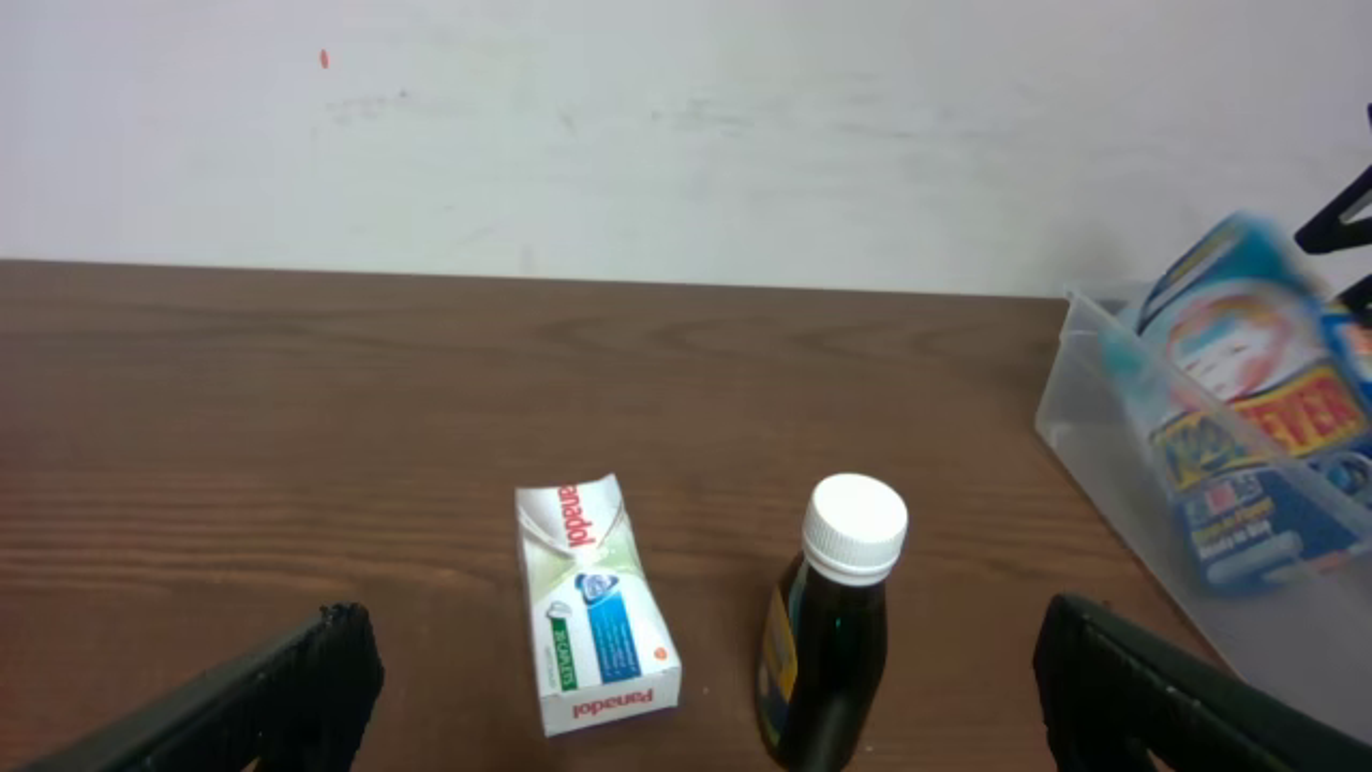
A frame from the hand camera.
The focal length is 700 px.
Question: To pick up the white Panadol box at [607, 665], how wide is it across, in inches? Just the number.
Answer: 1.8

